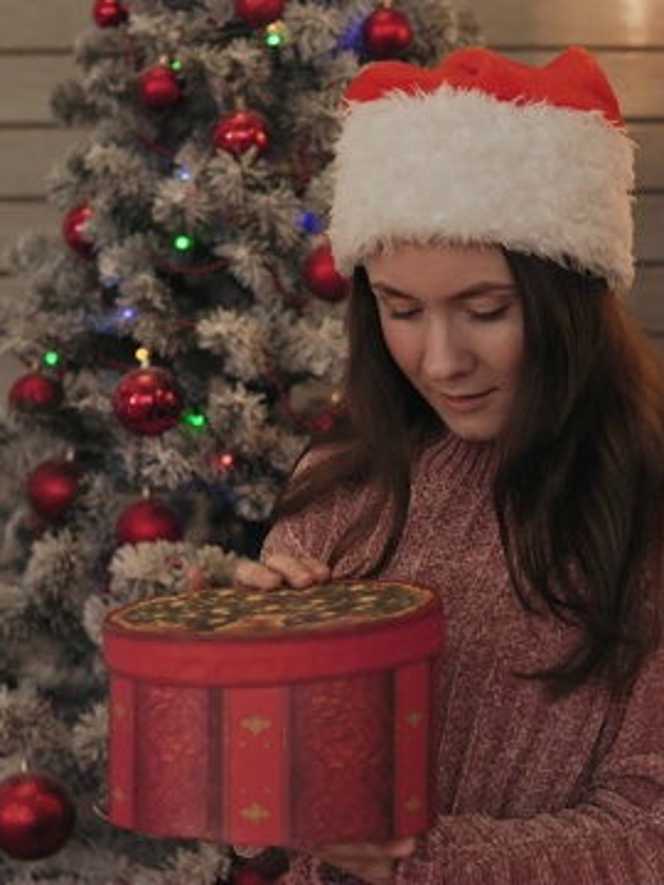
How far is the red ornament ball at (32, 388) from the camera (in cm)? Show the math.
Opposite edges: (8, 392), (63, 392)
Actual span ≈ 8.4 cm
Span in pixels = 63 − 8 = 55 px
Focal length ≈ 1650 px
Distance = focal length × actual span / span in pixels = 1650 × 8.4 / 55 = 252.0 cm
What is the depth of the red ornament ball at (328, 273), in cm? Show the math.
Opposite edges: (310, 251), (338, 302)
Actual span ≈ 8.3 cm
Span in pixels = √((338 − 310)² + (302 − 251)²) = 58 px
Distance = focal length × actual span / span in pixels = 1650 × 8.3 / 58 = 236.1 cm
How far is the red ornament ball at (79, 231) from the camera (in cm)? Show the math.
Opposite edges: (80, 204), (82, 257)
Actual span ≈ 8.1 cm
Span in pixels = √((82 − 80)² + (257 − 204)²) = 53 px
Distance = focal length × actual span / span in pixels = 1650 × 8.1 / 53 = 252.2 cm
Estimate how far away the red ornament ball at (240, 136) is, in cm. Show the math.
Opposite edges: (212, 134), (269, 134)
Actual span ≈ 8.2 cm
Span in pixels = 269 − 212 = 57 px
Distance = focal length × actual span / span in pixels = 1650 × 8.2 / 57 = 237.4 cm
